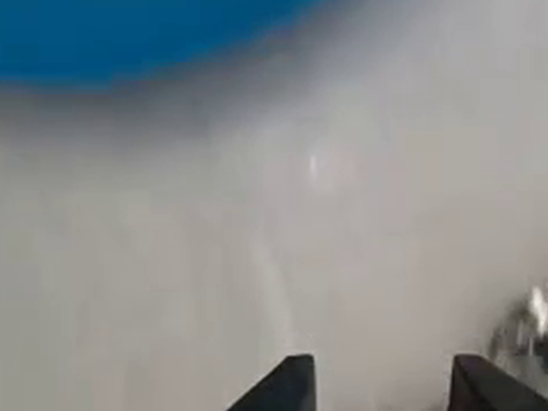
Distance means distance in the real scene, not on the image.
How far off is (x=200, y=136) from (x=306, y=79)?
0.033 meters

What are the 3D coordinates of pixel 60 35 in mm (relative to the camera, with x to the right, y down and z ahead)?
(-57, -46, 213)

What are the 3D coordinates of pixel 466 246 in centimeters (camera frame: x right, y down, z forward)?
(4.9, 1.1, 18.6)

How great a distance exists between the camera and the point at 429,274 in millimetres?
186

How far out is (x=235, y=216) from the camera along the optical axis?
20.1 cm

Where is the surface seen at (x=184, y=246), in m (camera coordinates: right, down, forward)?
(-0.023, 0.011, 0.201)

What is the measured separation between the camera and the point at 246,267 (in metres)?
0.196

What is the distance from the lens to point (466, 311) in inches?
7.16

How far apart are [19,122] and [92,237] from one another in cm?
4.2

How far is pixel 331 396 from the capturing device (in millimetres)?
183

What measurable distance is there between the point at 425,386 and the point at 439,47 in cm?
9.0

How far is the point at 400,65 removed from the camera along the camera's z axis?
0.668 ft

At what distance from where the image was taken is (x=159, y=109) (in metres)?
0.214

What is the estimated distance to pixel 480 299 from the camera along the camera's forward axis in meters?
0.182

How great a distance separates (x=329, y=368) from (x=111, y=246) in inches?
2.67

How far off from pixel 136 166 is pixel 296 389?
13.1 centimetres

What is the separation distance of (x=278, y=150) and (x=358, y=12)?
4.5 cm

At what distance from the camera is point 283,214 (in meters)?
0.198
